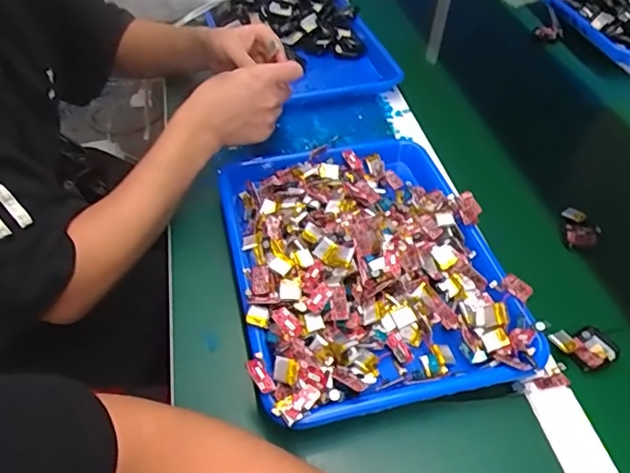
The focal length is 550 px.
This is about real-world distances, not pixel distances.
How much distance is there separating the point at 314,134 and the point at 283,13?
299 mm

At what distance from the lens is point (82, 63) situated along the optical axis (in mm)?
772

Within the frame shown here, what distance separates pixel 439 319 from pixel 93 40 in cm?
58.4

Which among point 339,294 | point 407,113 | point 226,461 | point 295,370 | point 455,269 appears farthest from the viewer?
point 407,113

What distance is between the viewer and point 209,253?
663 millimetres

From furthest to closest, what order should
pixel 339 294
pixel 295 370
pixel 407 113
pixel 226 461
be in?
pixel 407 113 → pixel 339 294 → pixel 295 370 → pixel 226 461

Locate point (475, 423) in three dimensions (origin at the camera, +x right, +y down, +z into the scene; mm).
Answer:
(134, 156, 459)

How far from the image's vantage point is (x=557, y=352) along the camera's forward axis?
1.621 feet

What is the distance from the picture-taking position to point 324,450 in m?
0.45

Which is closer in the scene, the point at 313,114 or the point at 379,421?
the point at 379,421

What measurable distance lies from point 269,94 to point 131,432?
13.86 inches

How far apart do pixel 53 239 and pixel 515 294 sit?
424mm

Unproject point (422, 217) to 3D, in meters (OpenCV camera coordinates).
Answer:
(0.113, -0.020, 0.575)

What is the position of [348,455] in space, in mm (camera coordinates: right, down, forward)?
(27, 181, 453)

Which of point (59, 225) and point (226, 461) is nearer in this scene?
point (226, 461)

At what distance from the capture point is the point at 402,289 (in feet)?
1.62

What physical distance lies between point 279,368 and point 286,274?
91 millimetres

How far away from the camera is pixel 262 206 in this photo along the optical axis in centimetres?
57.0

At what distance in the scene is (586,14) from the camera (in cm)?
91.5

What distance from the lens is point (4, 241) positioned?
1.582 feet

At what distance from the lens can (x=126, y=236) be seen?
562 mm

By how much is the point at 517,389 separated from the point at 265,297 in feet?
0.75
